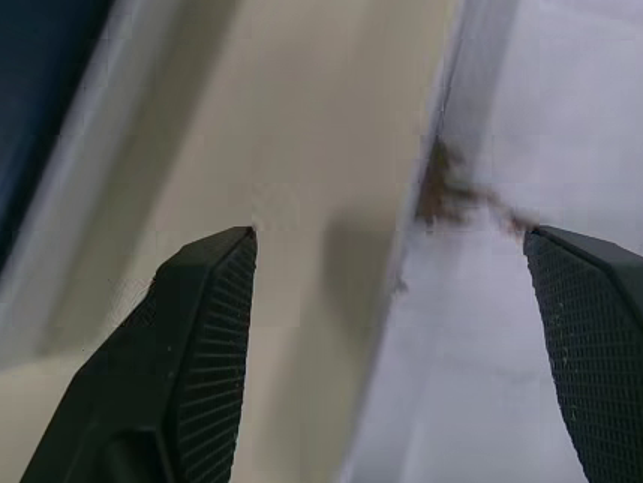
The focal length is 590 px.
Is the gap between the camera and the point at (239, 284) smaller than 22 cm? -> yes
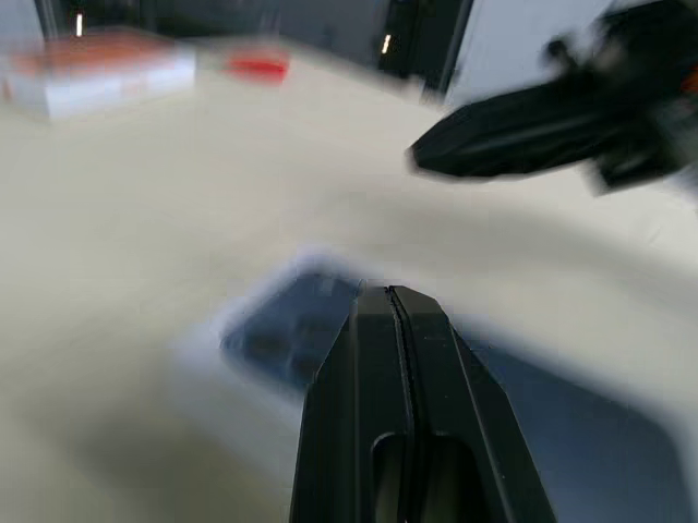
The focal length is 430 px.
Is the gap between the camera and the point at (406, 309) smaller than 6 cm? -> no
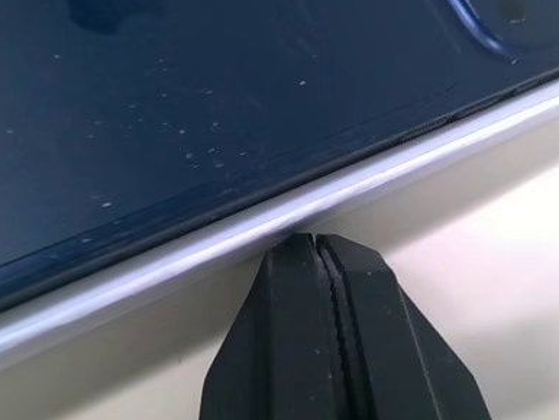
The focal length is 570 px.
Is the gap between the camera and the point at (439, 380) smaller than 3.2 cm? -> no
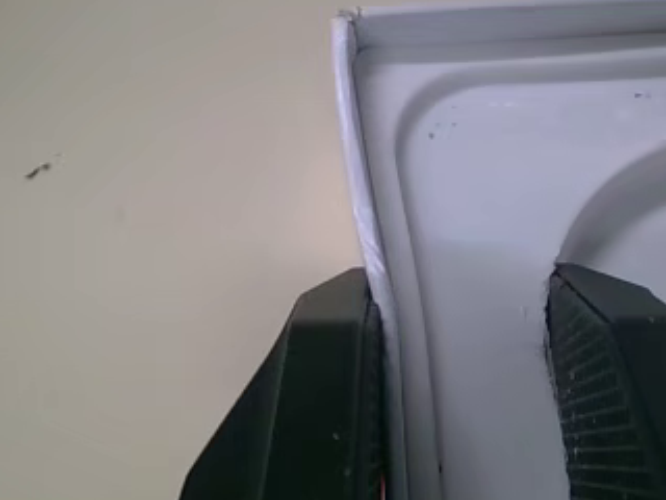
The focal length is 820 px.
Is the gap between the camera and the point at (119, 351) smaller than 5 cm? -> no
